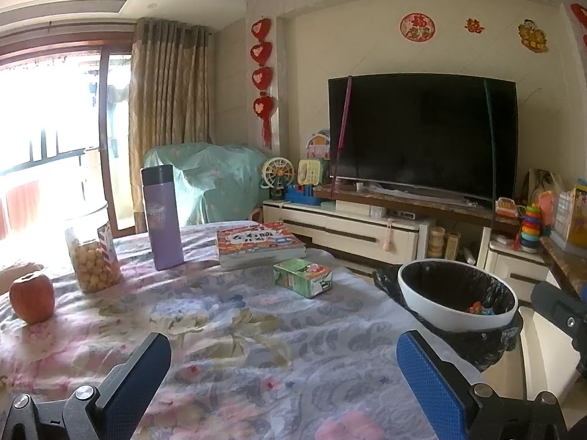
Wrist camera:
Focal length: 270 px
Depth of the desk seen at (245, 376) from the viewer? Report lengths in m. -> Estimated at 0.244 m.
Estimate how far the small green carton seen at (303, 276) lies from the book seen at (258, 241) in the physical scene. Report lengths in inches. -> 6.9 in
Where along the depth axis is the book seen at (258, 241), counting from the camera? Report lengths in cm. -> Around 52.8 cm.
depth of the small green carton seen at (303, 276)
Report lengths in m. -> It's 0.381 m away.
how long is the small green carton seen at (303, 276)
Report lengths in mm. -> 92 mm.
